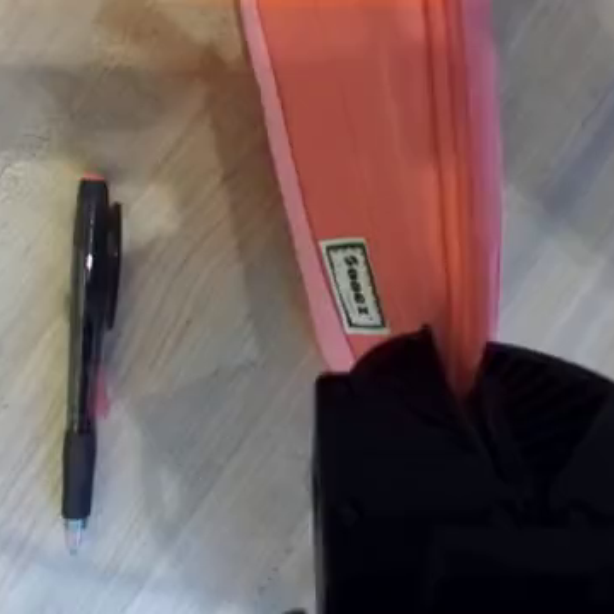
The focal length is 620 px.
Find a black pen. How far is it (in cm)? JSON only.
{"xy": [91, 362], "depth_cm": 23.1}
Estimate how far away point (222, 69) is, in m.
0.236
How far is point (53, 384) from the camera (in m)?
0.236
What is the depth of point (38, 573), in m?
0.245
